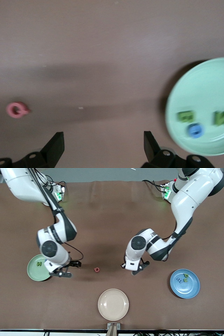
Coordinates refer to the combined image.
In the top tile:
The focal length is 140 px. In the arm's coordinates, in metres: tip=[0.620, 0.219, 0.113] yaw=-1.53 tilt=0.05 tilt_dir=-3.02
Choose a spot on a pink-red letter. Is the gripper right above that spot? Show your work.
Pink-red letter: at (16, 110)
Going straight down, the gripper lands at: (106, 104)
Gap right in the picture ≈ -0.183 m
Gap up in the picture ≈ -0.008 m
Picture right, in the arm's axes = (cos(yaw), sin(yaw)) = (cos(-1.53), sin(-1.53)) = (0.041, -0.999)
Picture up, in the arm's axes = (-sin(yaw), cos(yaw)) = (0.999, 0.041)
Move = gap right × picture right + gap up × picture up = -0.183 × (0.041, -0.999) + (-0.008) × (0.999, 0.041) = (-0.015, 0.182) m
New position = tip + move = (0.620, 0.219) + (-0.015, 0.182) = (0.605, 0.401) m
Distance to move = √((-0.015)² + 0.182²) = 0.183 m
Lined up (within 0.02 m)? 0.183 ≥ 0.02, so no
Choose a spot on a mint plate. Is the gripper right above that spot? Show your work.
Mint plate: at (203, 84)
Going straight down, the gripper lands at: (106, 104)
Gap right in the picture ≈ 0.195 m
Gap up in the picture ≈ 0.038 m
Picture right, in the arm's axes = (cos(yaw), sin(yaw)) = (cos(-1.53), sin(-1.53)) = (0.041, -0.999)
Picture up, in the arm's axes = (-sin(yaw), cos(yaw)) = (0.999, 0.041)
Move = gap right × picture right + gap up × picture up = 0.195 × (0.041, -0.999) + 0.038 × (0.999, 0.041) = (0.046, -0.193) m
New position = tip + move = (0.620, 0.219) + (0.046, -0.193) = (0.666, 0.026) m
Distance to move = √(0.046² + (-0.193)²) = 0.198 m
Lined up (within 0.02 m)? 0.198 ≥ 0.02, so no
